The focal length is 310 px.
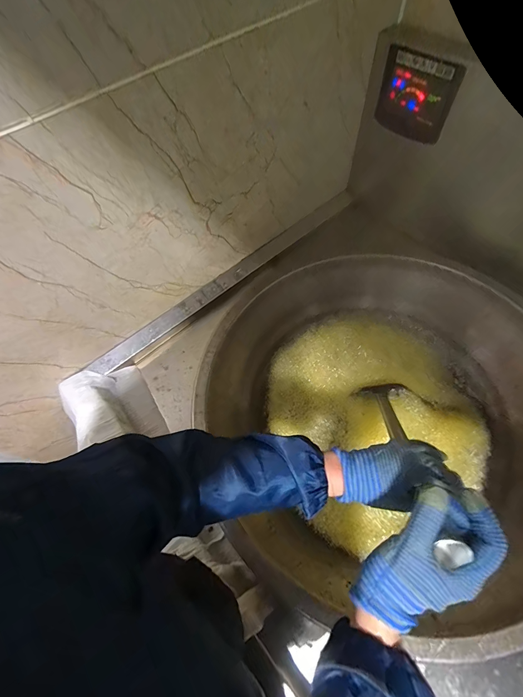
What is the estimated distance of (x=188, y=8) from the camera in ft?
1.32

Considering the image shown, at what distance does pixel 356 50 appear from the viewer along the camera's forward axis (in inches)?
24.57

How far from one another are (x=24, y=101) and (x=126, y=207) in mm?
165

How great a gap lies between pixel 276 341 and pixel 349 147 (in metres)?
0.54

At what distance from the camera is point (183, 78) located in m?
0.44

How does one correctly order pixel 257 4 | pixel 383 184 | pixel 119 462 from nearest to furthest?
pixel 119 462, pixel 257 4, pixel 383 184

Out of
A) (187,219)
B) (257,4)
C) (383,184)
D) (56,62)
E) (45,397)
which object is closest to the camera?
(56,62)

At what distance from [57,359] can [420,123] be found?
36.16 inches

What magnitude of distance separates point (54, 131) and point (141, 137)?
0.376 feet

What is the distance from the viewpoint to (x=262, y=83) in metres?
0.52

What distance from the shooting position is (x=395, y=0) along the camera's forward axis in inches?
23.61

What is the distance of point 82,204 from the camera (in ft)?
1.54

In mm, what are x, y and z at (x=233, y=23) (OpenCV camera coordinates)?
(-39, -457, 436)

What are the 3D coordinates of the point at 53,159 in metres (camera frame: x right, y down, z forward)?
(-0.273, -0.249, 0.408)

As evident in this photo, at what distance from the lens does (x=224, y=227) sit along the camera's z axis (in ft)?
2.25

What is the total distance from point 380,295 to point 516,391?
36.0 centimetres

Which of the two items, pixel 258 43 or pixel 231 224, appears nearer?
pixel 258 43

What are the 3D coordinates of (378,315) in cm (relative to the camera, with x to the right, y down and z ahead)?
(31.3, -8.9, 83.5)

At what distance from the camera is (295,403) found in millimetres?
765

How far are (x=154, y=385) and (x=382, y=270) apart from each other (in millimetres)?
579

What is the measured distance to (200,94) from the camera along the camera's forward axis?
0.47 metres

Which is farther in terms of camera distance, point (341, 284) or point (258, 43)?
point (341, 284)
